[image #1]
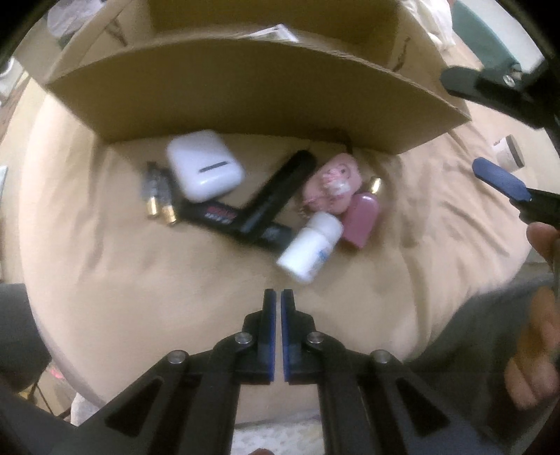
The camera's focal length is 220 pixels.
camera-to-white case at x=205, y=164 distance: 12.9 centimeters
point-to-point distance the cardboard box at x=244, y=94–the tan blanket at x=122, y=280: 15.2 centimeters
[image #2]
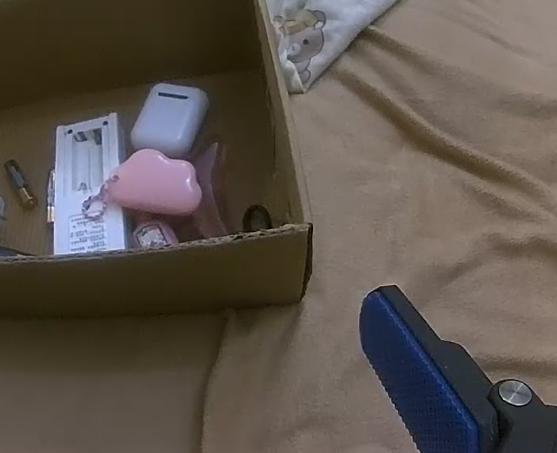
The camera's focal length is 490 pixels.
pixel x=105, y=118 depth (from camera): 30.7 centimeters
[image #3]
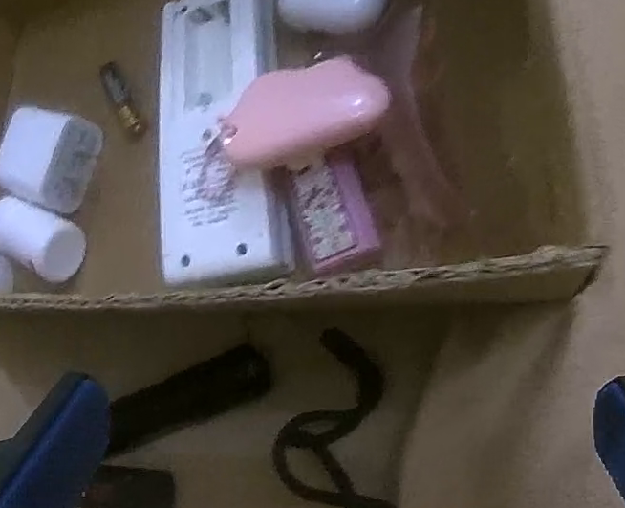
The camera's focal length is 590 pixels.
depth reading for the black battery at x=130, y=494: 20.4 centimeters
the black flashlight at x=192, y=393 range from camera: 20.4 centimeters
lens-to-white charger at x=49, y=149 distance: 23.6 centimeters
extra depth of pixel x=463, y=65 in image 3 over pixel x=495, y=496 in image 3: 3.3 centimeters
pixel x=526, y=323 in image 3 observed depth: 16.9 centimeters
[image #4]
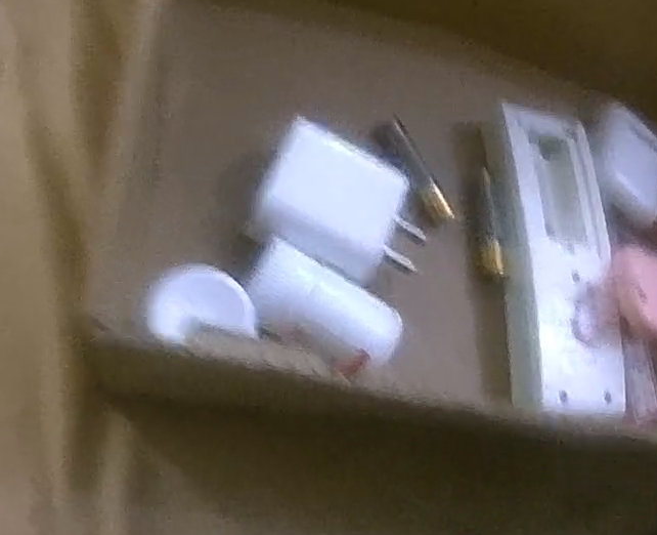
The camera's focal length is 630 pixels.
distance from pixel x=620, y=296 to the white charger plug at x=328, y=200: 11.9 centimeters
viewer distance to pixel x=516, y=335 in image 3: 17.0 centimeters
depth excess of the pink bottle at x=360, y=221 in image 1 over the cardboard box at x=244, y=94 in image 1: 4.5 centimeters
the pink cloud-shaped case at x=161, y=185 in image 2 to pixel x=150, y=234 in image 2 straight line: 2.9 centimeters
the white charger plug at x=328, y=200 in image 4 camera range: 19.8 centimeters
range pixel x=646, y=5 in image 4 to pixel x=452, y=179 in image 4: 12.4 centimeters
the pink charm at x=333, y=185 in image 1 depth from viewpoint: 14.4 centimeters
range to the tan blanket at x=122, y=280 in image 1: 12.9 centimeters
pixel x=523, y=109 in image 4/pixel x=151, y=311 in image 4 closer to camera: Pixel x=151, y=311 in image 4
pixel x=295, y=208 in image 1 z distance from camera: 15.5 centimeters
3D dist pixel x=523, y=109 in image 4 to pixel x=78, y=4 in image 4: 19.5 centimeters
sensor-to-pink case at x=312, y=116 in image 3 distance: 17.9 centimeters
